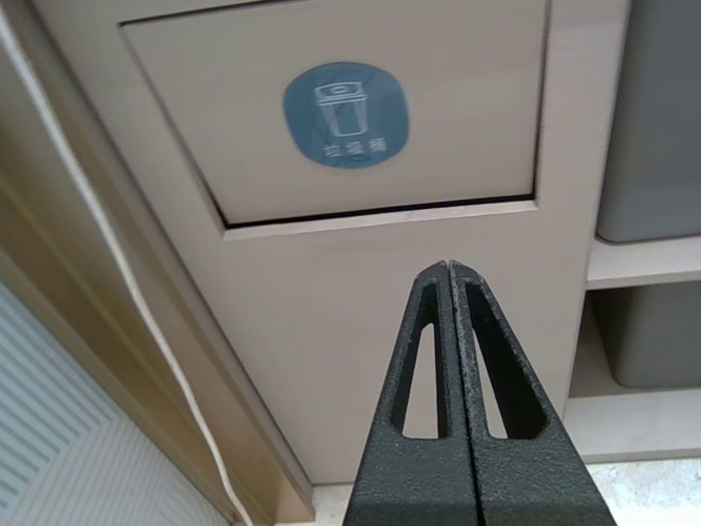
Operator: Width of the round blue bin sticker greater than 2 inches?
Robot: yes
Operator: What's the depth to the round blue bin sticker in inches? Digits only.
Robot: 16.0
